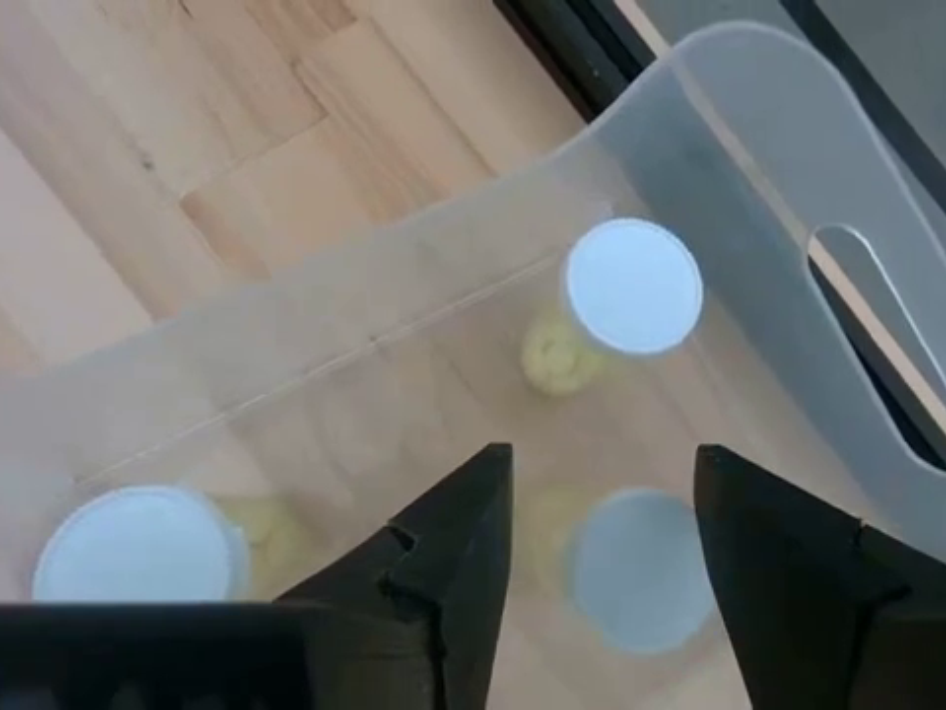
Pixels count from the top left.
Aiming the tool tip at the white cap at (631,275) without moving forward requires 0.004 m to the right and 0.028 m up.
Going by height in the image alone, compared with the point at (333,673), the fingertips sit higher.
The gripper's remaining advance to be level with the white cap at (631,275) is 0.021 m.
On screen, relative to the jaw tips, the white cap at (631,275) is higher.
